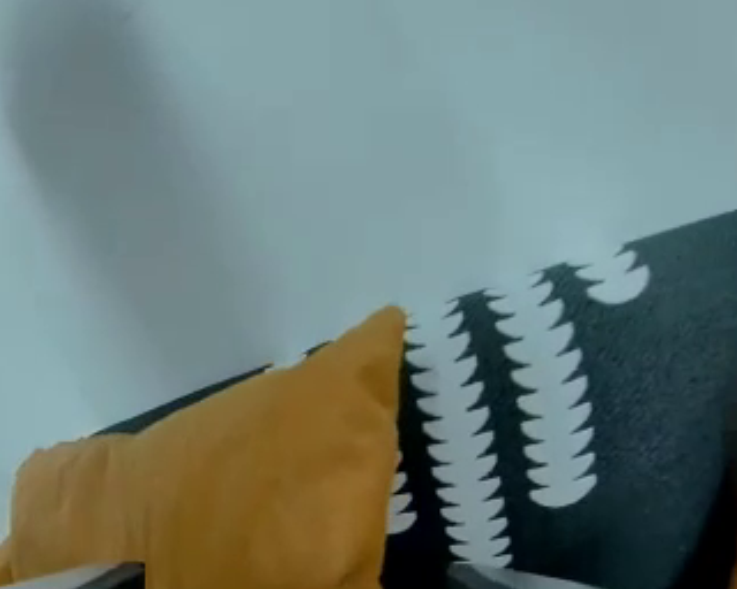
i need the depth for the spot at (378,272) That's 11.7 inches.
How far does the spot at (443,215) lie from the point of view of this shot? That's 11.0 inches.
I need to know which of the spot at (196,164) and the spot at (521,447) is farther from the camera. Probably the spot at (196,164).
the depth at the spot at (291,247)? The spot at (291,247) sits about 11.8 inches away.
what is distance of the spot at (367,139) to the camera Close to 10.7 inches.
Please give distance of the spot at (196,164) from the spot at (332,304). 6.8 inches
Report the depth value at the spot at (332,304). I'd estimate 12.1 inches.
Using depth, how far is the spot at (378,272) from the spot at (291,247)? It comes to 3.0 inches.
